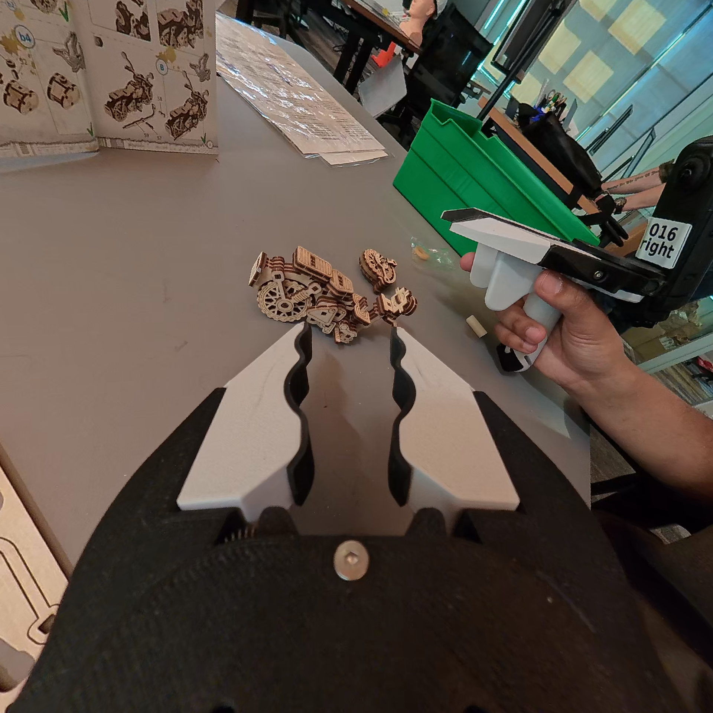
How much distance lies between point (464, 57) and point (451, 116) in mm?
2925

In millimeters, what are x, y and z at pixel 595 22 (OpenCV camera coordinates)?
(3626, -5075, 4540)

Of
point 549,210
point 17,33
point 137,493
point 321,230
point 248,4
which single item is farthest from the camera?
point 248,4

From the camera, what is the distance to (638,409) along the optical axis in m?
0.269

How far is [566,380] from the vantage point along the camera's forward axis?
0.914ft

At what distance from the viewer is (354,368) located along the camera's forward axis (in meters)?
0.211

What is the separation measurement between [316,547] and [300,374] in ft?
0.196

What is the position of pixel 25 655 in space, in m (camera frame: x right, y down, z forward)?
(-0.095, 0.086, 0.086)

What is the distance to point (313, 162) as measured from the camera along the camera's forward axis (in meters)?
0.343

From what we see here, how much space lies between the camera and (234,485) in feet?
0.215

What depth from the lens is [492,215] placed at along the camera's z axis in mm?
236

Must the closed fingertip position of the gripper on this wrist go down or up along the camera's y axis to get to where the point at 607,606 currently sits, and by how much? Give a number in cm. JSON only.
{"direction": "down", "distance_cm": 5.5}

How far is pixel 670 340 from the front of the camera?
331.2 cm

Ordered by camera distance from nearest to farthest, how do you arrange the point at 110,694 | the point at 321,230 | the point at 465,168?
the point at 110,694
the point at 321,230
the point at 465,168

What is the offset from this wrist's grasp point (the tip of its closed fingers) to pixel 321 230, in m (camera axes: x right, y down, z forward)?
(-0.033, -0.104, 0.128)

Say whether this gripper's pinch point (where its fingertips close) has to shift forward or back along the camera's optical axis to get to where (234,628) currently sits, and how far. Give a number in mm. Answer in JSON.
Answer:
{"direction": "back", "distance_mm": 110}

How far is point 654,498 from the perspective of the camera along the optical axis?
334 mm

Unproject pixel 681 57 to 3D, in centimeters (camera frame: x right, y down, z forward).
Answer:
(466.7, -429.3, 429.9)

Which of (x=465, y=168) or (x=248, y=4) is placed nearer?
(x=465, y=168)

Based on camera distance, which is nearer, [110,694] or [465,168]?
[110,694]

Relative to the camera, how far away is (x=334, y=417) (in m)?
0.182

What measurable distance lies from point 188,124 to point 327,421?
24.9 cm

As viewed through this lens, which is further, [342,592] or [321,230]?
[321,230]

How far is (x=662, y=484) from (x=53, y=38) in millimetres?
578

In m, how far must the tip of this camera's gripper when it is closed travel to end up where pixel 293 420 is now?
0.079

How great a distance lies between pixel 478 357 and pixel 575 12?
24.669 ft

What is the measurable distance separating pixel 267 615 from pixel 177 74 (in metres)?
0.307
